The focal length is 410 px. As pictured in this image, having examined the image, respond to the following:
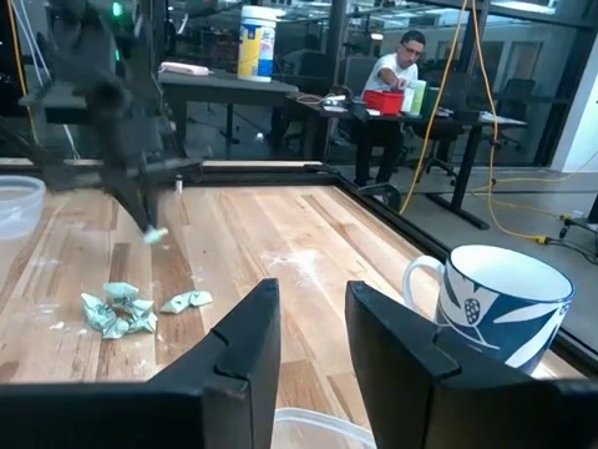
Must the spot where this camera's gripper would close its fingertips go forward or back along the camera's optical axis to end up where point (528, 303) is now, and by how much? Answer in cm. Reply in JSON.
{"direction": "forward", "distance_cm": 16.1}

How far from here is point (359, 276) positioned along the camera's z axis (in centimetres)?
49.2

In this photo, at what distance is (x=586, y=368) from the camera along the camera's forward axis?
371 mm

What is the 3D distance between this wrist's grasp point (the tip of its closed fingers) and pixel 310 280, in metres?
0.362

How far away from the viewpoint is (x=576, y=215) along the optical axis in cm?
339.8

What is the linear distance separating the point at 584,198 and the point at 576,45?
5.078 ft

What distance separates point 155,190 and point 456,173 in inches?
143.18

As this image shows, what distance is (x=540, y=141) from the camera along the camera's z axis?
449.7cm

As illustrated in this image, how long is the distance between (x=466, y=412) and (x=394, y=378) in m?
0.023

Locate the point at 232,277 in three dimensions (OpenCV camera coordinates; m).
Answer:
(-0.076, 0.060, 0.454)

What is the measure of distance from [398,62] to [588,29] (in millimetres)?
2766

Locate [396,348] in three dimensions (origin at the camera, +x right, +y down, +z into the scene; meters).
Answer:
(0.017, 0.022, 0.072)

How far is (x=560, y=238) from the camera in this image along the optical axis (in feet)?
10.151

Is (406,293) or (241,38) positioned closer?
(406,293)

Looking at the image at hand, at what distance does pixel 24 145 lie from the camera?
63.3 cm

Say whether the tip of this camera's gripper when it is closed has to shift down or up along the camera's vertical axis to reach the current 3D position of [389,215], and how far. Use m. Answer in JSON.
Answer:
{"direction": "up", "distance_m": 0.034}

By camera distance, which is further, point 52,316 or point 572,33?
point 572,33

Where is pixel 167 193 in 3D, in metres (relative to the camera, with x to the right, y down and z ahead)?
(-0.227, -0.052, 0.686)

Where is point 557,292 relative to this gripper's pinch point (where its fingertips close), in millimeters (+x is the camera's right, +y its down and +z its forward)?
(175, 28, 180)

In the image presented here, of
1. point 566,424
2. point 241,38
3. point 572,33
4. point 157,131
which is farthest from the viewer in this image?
point 572,33

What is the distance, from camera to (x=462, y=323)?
0.963 ft

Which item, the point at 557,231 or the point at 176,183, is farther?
the point at 557,231

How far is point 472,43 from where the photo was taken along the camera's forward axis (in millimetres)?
3594

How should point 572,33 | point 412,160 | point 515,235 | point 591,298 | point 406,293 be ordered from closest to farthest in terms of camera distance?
1. point 406,293
2. point 591,298
3. point 515,235
4. point 412,160
5. point 572,33

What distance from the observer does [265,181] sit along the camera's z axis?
2.577 ft

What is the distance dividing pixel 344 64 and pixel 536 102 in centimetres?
226.6

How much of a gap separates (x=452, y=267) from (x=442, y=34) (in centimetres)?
396.2
